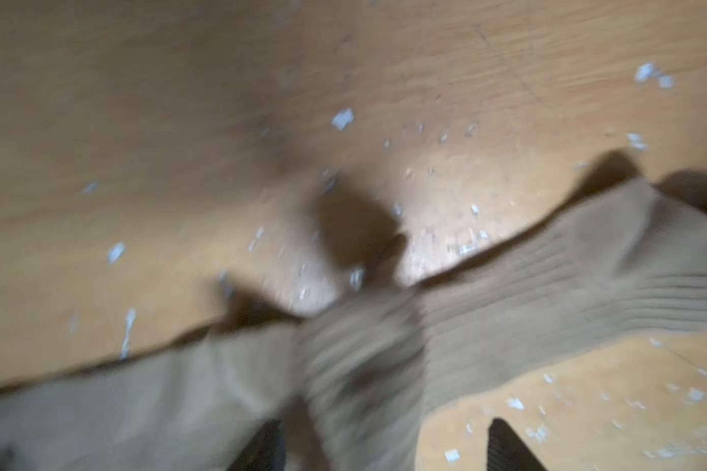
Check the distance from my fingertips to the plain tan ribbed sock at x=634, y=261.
154 mm.
